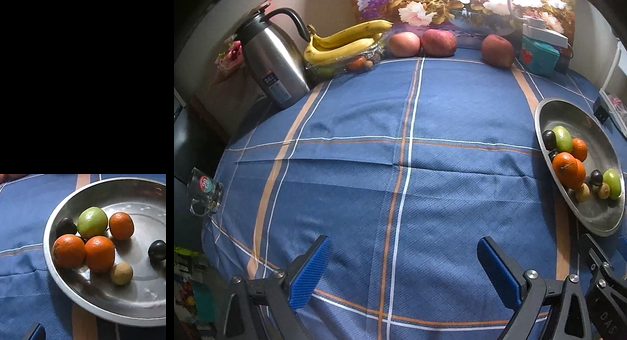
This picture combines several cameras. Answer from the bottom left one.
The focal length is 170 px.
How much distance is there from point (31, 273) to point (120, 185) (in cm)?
19.3

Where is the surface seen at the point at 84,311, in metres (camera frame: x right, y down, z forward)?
(0.001, 0.058, 0.174)

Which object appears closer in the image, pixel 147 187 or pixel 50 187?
pixel 147 187

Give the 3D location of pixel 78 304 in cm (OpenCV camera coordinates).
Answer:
(-0.4, 4.2, 14.7)

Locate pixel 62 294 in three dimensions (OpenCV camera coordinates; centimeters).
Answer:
(-2.4, 4.2, 18.9)

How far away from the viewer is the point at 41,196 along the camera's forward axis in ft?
1.004

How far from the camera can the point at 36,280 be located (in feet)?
0.671

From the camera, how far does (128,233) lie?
0.653 feet

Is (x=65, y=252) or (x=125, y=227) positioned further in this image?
(x=125, y=227)

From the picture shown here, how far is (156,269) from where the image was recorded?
19.0 cm

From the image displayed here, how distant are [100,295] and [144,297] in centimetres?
5.0

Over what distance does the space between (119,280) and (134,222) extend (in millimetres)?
105

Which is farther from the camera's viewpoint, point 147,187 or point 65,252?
point 147,187

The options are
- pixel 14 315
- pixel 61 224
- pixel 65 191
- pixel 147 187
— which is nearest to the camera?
pixel 14 315

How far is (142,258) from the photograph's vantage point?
0.666ft

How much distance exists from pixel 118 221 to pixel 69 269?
0.081 m

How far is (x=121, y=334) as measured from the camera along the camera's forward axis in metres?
0.154

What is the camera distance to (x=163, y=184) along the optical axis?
237mm

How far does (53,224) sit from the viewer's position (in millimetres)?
214

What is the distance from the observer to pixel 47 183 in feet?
1.096

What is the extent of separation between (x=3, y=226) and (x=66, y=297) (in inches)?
7.43

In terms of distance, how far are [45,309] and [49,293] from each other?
0.020m

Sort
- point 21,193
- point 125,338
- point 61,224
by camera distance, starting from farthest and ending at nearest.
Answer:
1. point 21,193
2. point 61,224
3. point 125,338
